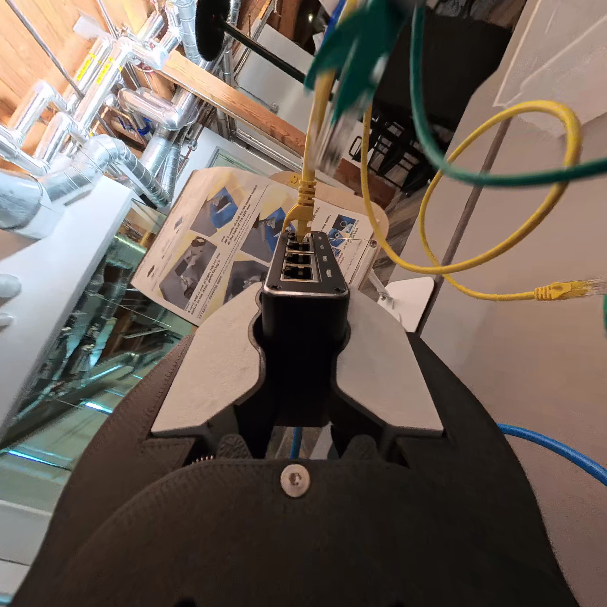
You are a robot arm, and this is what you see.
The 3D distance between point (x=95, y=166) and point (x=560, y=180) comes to 304 cm.
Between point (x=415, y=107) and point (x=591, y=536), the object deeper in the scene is point (x=591, y=536).
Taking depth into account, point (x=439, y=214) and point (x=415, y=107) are 46 cm apart.
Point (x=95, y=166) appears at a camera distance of 218 cm.
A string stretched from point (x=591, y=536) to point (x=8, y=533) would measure 366 cm.
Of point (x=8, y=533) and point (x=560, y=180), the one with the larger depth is point (x=8, y=533).
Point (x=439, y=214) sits 53 cm from the camera.
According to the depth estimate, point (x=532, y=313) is 27 cm from the camera.
